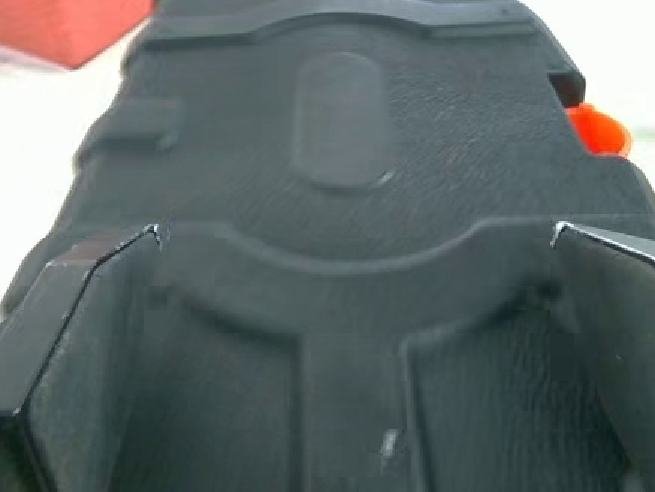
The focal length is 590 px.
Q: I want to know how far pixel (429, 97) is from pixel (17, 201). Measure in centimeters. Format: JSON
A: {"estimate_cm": 15.6}
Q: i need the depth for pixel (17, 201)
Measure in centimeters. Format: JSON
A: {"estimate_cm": 21.2}
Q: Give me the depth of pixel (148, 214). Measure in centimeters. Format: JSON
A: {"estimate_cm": 12.0}
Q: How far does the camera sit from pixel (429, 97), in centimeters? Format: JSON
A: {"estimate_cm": 14.4}
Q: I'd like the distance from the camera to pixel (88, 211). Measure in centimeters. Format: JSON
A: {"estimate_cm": 12.0}
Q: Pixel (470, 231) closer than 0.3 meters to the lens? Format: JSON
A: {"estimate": true}
